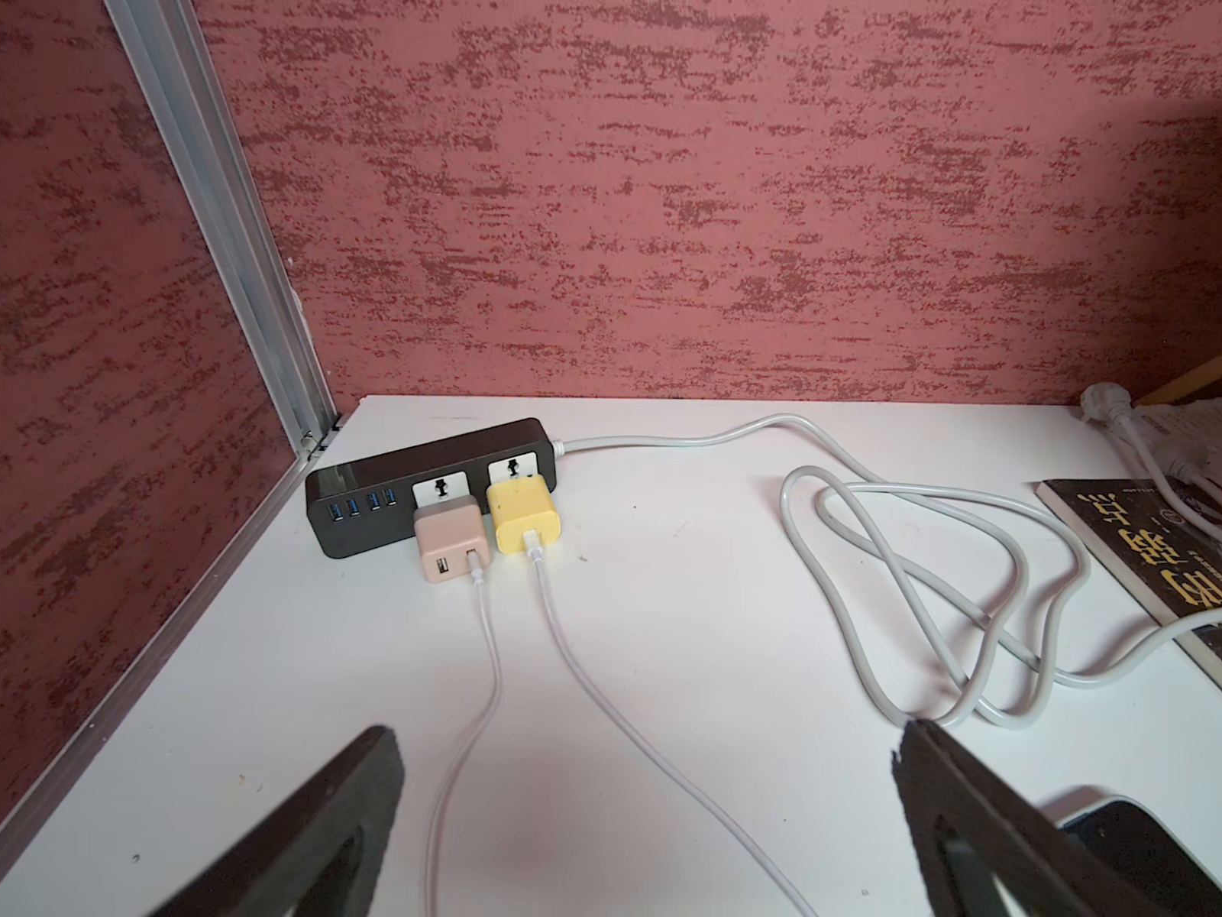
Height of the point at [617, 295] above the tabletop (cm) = 10
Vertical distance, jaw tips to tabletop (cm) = 16
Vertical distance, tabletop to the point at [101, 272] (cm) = 15
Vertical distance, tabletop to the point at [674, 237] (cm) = 14
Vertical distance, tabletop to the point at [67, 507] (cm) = 5
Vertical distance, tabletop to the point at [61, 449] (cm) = 8
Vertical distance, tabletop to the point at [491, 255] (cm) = 13
